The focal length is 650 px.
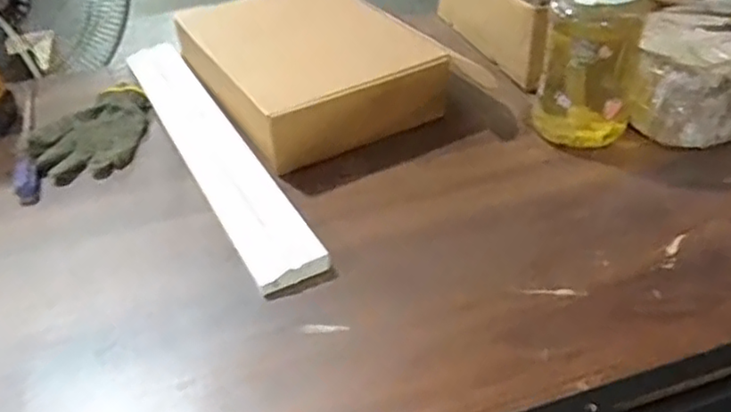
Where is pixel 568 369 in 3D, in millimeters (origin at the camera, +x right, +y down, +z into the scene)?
(173, 139, 554)

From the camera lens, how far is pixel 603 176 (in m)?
0.74

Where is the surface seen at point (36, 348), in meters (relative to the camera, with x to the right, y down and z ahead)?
(-0.300, 0.130, 0.594)

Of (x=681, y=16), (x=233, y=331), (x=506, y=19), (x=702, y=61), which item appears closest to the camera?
(x=233, y=331)

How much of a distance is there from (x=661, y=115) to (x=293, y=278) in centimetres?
47.5

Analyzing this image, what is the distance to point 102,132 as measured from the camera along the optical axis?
2.761ft

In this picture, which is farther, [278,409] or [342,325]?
[342,325]

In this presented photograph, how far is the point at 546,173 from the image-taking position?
745 millimetres

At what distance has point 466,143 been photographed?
0.83 metres

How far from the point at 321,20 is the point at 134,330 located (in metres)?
0.54

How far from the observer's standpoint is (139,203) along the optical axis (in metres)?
0.74

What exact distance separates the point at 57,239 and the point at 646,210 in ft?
2.08

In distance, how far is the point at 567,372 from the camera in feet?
1.81

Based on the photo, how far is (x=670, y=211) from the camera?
692 millimetres

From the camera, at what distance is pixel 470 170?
0.77 m

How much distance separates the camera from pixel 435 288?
63.4 centimetres

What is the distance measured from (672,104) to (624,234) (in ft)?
0.61

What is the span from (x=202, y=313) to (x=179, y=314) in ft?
0.07

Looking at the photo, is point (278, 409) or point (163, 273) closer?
point (278, 409)

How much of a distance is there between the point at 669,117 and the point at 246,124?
506 millimetres

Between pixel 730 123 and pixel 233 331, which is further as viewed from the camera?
pixel 730 123

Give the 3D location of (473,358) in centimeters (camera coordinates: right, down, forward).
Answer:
(9.5, 13.3, 57.0)

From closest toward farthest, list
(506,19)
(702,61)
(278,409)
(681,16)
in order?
1. (278,409)
2. (702,61)
3. (681,16)
4. (506,19)
